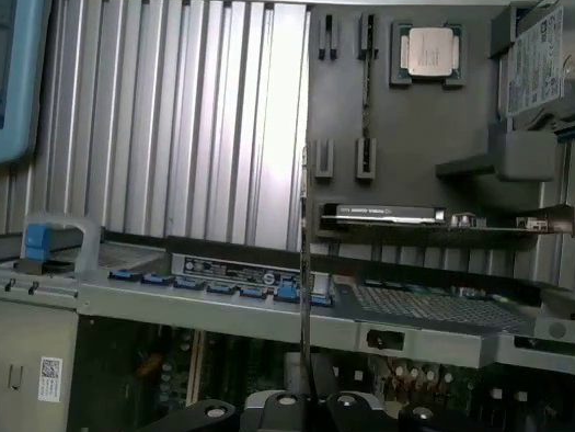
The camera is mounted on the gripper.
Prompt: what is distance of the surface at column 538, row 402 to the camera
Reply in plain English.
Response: It's roughly 0.368 metres from the lens.

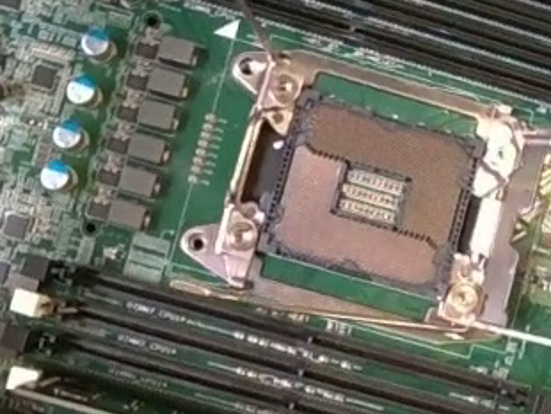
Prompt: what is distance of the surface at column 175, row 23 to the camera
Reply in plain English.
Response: It's roughly 0.221 metres from the lens.

